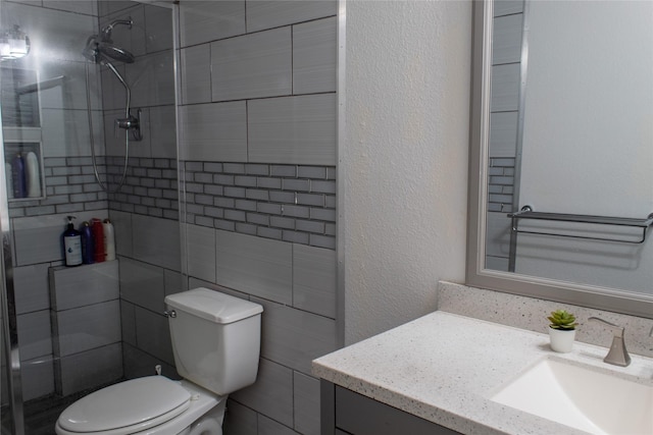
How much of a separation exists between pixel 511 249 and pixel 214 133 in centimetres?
124

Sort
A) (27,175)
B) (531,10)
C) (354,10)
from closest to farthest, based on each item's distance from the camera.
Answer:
(531,10) → (354,10) → (27,175)

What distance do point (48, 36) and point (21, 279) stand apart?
0.90 meters

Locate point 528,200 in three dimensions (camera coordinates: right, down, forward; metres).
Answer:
(0.53, -0.05, 1.47)

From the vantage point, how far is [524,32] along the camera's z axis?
4.67ft

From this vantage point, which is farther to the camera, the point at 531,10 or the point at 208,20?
the point at 208,20

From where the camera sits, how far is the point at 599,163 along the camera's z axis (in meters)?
1.34

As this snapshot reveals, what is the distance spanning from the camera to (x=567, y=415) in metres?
1.19

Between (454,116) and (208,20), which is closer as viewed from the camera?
(454,116)

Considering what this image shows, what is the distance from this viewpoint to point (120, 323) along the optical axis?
238 centimetres

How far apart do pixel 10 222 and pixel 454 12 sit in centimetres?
162

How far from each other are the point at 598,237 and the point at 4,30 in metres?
1.97

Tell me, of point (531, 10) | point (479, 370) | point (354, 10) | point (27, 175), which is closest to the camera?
point (479, 370)

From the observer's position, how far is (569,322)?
4.18 feet

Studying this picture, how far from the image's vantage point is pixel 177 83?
2.33 m

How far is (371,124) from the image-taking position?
5.48ft

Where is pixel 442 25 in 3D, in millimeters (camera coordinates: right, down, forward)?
(316, -524, 1527)

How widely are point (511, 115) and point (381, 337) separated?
0.67 metres

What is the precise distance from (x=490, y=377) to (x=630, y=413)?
294mm

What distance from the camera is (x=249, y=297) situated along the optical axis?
2117mm

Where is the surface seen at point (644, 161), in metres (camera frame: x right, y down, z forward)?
(0.72, -0.13, 1.26)

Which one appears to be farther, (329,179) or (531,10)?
(329,179)

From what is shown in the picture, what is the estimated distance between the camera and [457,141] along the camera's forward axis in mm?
1549
